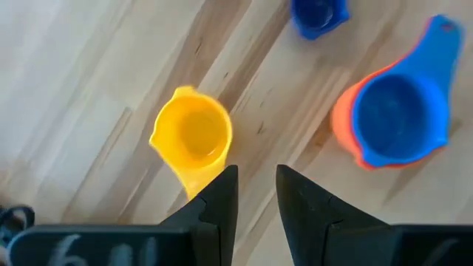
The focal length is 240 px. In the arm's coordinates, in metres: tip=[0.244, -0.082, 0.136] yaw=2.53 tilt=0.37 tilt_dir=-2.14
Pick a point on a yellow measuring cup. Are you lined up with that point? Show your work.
Yellow measuring cup: pixel (191, 137)
Where the gripper would land: (250, 155)
Error right in the image ≈ -0.064 m
Error up in the image ≈ 0.020 m
Image right, in the arm's axes = (cos(yaw), sin(yaw)) = (cos(2.53), sin(2.53)) = (-0.819, 0.574)
Image up, in the arm's axes = (-sin(yaw), cos(yaw)) = (-0.574, -0.819)
Move = error right × image right + error up × image up = -0.064 × (-0.819, 0.574) + 0.020 × (-0.574, -0.819) = (0.041, -0.053) m
Target = tip + move = (0.244, -0.082) + (0.041, -0.053) = (0.285, -0.135) m
Distance to move = √(0.041² + (-0.053)²) = 0.067 m
Lined up (within 0.02 m)? 0.067 ≥ 0.02, so no
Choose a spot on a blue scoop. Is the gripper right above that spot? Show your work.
Blue scoop: pixel (319, 15)
Where the gripper would land: (250, 155)
Error right in the image ≈ 0.074 m
Error up in the image ≈ 0.146 m
Image right, in the arm's axes = (cos(yaw), sin(yaw)) = (cos(2.53), sin(2.53)) = (-0.819, 0.574)
Image up, in the arm's axes = (-sin(yaw), cos(yaw)) = (-0.574, -0.819)
Move = error right × image right + error up × image up = 0.074 × (-0.819, 0.574) + 0.146 × (-0.574, -0.819) = (-0.144, -0.077) m
Target = tip + move = (0.244, -0.082) + (-0.144, -0.077) = (0.100, -0.159) m
Distance to move = √((-0.144)² + (-0.077)²) = 0.163 m
Lined up (within 0.02 m)? 0.163 ≥ 0.02, so no
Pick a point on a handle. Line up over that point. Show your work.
Handle: pixel (429, 63)
Where the gripper would land: (250, 155)
Error right in the image ≈ 0.147 m
Error up in the image ≈ 0.079 m
Image right, in the arm's axes = (cos(yaw), sin(yaw)) = (cos(2.53), sin(2.53)) = (-0.819, 0.574)
Image up, in the arm's axes = (-sin(yaw), cos(yaw)) = (-0.574, -0.819)
Move = error right × image right + error up × image up = 0.147 × (-0.819, 0.574) + 0.079 × (-0.574, -0.819) = (-0.166, 0.020) m
Target = tip + move = (0.244, -0.082) + (-0.166, 0.020) = (0.078, -0.062) m
Distance to move = √((-0.166)² + 0.020²) = 0.167 m
Lined up to begin with (within 0.02 m)? 0.167 ≥ 0.02, so no
